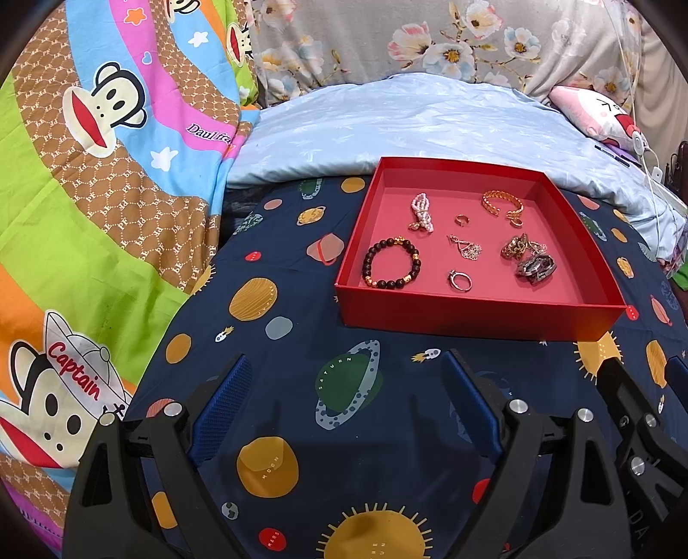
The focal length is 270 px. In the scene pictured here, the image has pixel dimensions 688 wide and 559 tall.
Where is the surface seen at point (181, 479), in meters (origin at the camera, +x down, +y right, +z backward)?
(0.045, -0.037, -0.038)

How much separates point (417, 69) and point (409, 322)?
110.7 centimetres

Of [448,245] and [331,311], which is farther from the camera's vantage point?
[448,245]

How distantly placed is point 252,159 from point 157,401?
416 millimetres

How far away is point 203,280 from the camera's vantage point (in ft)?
0.932

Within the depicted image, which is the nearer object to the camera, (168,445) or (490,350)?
(168,445)

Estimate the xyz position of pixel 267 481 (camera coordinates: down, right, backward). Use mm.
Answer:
(135, -51, -134)

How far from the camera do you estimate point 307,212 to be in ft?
1.142

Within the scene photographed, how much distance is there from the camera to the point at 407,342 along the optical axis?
192 millimetres

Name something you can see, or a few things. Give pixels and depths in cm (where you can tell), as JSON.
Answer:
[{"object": "silver ring", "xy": [460, 281]}, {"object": "dark metal band", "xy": [535, 268]}, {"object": "shallow red box", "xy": [473, 310], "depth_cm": 15.9}, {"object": "dark blue sheet", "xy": [301, 301], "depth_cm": 23.9}, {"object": "small gold ring", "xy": [461, 219]}, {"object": "dark bead bracelet", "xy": [391, 263]}]

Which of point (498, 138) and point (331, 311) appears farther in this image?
point (498, 138)

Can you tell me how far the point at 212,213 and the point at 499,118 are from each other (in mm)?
727

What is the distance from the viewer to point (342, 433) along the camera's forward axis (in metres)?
0.155

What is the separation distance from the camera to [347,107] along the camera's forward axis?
25.69 inches

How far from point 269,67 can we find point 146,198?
2.979 ft

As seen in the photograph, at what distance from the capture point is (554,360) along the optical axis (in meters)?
0.155

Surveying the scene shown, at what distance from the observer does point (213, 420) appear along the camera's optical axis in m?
0.069

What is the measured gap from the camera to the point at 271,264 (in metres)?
0.282
